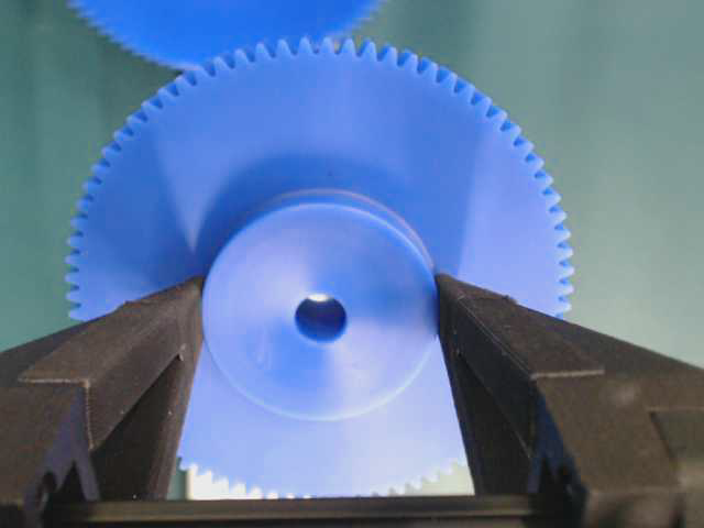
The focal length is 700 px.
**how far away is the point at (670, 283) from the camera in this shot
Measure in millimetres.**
Maybe 352 mm.

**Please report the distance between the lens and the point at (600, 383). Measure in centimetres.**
Somewhere near 9.4 cm.

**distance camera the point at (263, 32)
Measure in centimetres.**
27.7 cm.

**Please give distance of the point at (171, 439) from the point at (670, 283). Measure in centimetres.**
Somewhere around 29.2 cm.

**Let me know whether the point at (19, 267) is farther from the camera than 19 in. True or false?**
False

